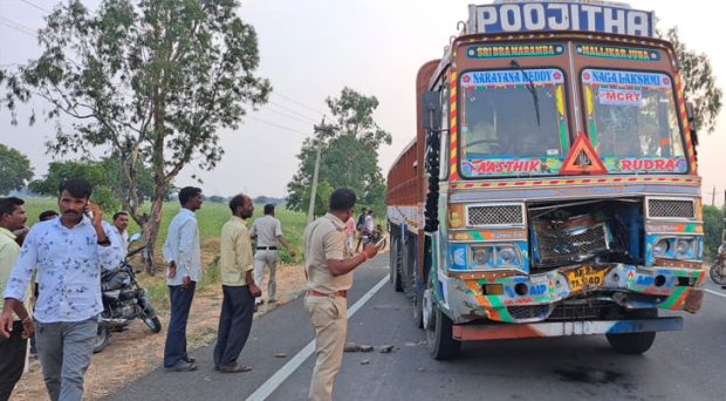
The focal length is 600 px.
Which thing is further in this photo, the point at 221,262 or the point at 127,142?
the point at 127,142

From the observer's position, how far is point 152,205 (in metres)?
18.6

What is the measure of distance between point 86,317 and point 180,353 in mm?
2463

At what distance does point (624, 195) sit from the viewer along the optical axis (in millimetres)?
5238

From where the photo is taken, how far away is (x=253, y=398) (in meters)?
5.26

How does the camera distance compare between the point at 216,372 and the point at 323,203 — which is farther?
the point at 323,203

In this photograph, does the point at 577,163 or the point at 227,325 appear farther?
the point at 227,325

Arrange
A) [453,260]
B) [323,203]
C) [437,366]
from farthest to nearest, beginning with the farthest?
[323,203]
[437,366]
[453,260]

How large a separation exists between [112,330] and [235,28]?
12.1m

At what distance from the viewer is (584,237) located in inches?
216

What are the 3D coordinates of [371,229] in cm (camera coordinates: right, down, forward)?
(30, 98, 2039)

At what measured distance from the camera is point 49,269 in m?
3.95

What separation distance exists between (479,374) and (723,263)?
18.9 feet

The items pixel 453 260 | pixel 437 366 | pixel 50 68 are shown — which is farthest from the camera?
pixel 50 68

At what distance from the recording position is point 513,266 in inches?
199

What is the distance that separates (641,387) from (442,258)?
82.3 inches

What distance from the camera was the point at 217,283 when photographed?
47.5ft

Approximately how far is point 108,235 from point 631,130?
15.2 feet

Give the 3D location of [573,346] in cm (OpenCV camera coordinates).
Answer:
(242, 168, 689)

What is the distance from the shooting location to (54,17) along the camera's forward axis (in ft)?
52.5

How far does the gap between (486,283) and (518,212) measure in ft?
2.18

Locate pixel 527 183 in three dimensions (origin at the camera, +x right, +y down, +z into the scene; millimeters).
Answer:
(1435, -148, 5215)

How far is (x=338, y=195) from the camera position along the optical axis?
4.59 metres
